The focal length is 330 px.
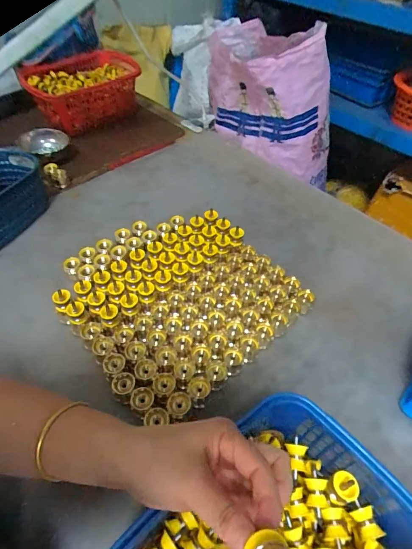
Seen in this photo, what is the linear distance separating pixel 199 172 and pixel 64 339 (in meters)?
0.459

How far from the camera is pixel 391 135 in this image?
43.54 inches

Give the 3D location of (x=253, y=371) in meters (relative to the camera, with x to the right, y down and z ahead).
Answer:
(0.067, 0.138, 0.478)

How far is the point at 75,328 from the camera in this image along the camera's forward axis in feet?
1.598

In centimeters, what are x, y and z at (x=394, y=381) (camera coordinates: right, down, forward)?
(26.8, 15.2, 47.6)

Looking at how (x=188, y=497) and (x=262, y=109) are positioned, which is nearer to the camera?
(x=188, y=497)

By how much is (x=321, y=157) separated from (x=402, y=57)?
1.522 ft

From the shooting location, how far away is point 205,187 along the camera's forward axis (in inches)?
28.53

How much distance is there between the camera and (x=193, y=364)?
0.452 meters

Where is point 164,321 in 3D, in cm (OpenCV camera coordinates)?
(-6.1, 6.9, 49.0)

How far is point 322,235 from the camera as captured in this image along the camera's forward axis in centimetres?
66.4

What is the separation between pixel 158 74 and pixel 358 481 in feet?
3.761

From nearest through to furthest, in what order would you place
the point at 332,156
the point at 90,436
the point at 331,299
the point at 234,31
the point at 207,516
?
the point at 207,516, the point at 90,436, the point at 331,299, the point at 234,31, the point at 332,156

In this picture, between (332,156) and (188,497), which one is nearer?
(188,497)

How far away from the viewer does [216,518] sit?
0.642 feet

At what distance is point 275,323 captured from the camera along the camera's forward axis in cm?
49.7

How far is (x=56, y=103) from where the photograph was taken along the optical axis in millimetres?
784

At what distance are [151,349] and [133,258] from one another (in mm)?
156

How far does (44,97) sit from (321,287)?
740mm

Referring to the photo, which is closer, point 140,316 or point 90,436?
point 90,436

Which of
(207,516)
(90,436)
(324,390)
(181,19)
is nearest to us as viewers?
(207,516)

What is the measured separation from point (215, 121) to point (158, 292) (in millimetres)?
617

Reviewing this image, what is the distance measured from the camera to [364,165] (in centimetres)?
133.1
